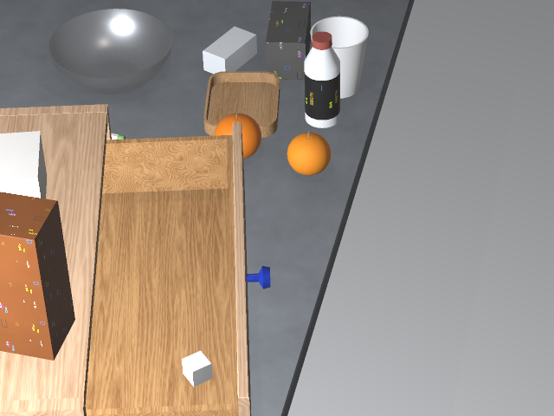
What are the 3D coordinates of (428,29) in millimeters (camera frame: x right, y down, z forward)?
(360, -424, 3790)

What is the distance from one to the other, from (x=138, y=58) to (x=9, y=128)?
23.10 inches

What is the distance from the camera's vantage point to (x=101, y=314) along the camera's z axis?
191.5 centimetres

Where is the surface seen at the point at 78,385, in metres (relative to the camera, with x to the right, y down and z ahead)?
(-0.208, 0.185, 1.661)

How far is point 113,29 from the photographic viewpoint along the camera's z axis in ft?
8.466

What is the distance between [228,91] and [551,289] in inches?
36.08

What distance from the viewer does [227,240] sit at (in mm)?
2013

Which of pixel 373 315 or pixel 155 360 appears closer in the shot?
pixel 155 360

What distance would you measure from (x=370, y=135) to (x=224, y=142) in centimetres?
42.9

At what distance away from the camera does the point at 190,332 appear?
1.888 meters

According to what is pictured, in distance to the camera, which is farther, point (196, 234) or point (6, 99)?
point (6, 99)

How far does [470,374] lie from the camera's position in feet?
9.573

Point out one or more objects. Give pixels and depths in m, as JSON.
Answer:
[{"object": "block", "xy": [22, 164], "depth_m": 1.839}, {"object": "tray", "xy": [242, 99], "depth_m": 2.479}]

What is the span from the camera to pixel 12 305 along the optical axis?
5.413ft

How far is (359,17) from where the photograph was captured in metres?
2.653

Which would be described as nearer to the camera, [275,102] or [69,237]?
[69,237]

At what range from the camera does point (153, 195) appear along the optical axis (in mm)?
2086

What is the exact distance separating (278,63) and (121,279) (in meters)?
0.657
